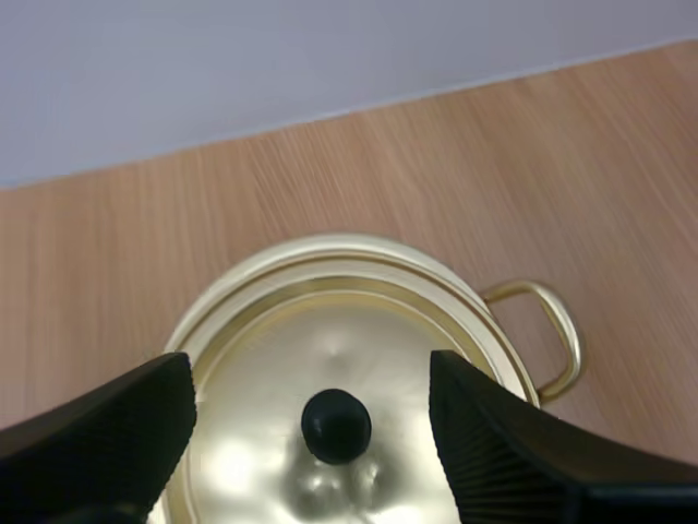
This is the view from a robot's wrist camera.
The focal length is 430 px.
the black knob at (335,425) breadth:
2.5 cm
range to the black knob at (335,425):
14.9 cm
